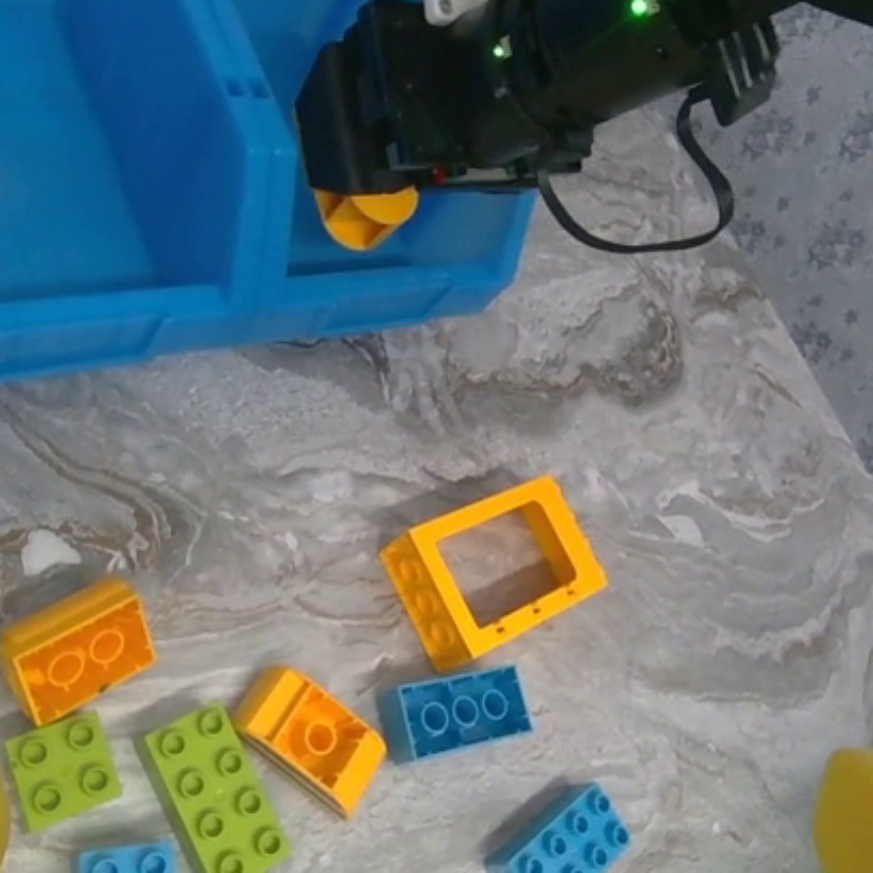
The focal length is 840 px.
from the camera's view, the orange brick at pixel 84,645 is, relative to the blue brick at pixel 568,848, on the left.
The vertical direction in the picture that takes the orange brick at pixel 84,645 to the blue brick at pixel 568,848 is down.
